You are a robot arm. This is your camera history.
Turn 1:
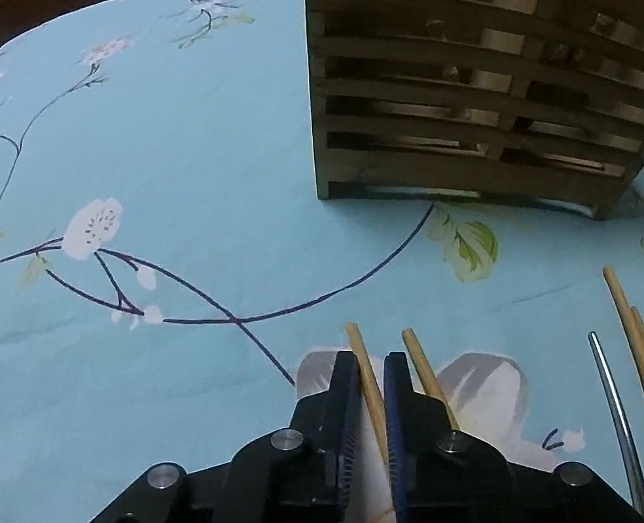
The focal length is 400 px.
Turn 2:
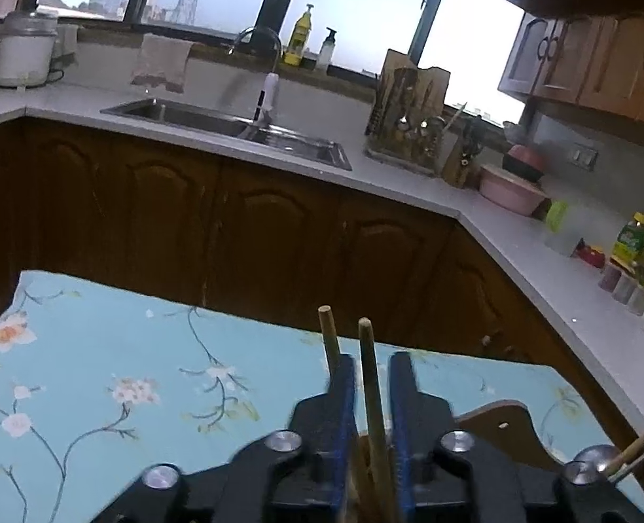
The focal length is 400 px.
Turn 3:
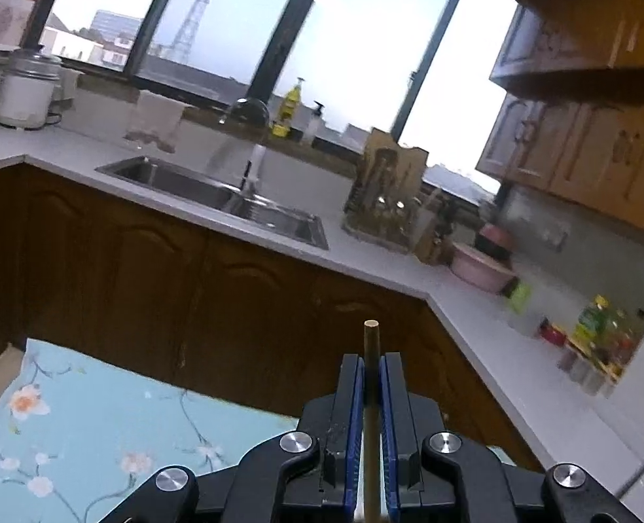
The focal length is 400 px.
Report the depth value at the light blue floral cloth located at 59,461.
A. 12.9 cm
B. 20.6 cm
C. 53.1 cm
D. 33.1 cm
D.
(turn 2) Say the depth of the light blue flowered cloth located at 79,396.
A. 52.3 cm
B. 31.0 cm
B.
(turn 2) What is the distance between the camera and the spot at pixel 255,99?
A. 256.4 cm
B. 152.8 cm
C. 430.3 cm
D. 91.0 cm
B.
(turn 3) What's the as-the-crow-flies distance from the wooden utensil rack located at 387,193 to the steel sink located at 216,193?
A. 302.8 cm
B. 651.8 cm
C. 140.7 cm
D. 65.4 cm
D.
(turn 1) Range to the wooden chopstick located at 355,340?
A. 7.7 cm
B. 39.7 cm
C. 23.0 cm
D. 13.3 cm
D.
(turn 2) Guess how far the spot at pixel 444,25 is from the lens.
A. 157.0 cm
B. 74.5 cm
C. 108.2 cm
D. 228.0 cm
A.
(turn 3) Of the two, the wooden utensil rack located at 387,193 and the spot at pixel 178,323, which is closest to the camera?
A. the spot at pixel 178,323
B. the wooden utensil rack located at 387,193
A.
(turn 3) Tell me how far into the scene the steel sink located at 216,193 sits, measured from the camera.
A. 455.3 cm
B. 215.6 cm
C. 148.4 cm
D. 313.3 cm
C.
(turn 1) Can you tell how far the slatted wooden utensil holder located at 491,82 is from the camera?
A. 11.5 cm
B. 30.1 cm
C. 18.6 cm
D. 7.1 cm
A.
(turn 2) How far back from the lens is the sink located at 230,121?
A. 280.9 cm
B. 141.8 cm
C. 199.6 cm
B.
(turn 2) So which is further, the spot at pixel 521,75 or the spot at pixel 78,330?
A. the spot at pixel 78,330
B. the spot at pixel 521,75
B.
